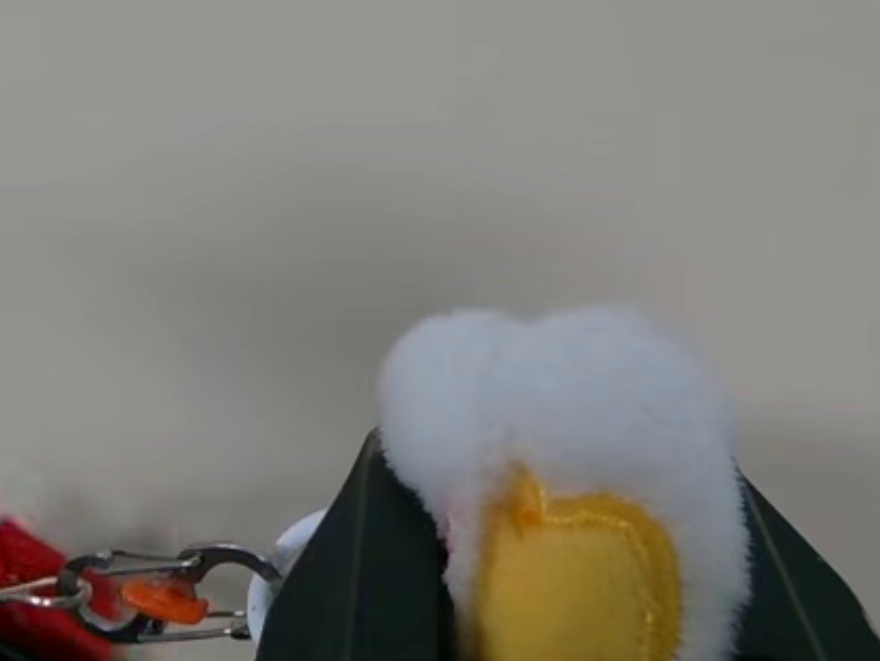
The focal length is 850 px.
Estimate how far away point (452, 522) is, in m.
0.069
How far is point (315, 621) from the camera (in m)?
0.064
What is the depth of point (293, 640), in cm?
6.3
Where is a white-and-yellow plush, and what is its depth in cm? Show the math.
Position in the image: (562, 440)
Opposite edges: (455, 603), (744, 559)
Size in the image = sqrt((744 - 455)^2 + (603 - 559)^2) = 292 px
Actual size: about 2.3 cm
Distance = focal length * actual size / size in the image = 850 * 2.3 / 292 = 6.7 cm
